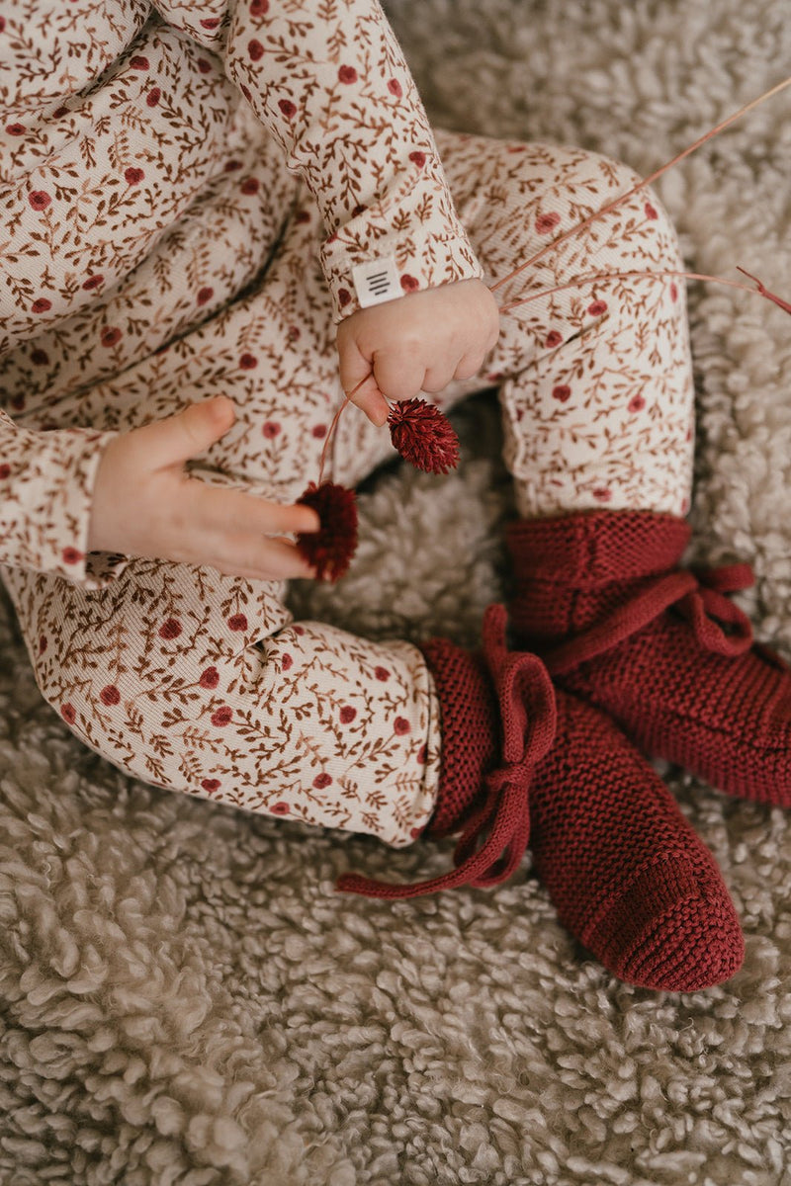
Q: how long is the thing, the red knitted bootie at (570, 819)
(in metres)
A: 0.128 m.
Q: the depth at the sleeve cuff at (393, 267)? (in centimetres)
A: 38.0 cm.
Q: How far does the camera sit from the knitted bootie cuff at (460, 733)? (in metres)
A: 0.413 m.
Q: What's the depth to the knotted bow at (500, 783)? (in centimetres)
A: 40.7 cm.
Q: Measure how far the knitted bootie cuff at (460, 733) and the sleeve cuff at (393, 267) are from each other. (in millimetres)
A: 133 mm.
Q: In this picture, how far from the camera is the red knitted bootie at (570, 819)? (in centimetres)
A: 41.7 cm.
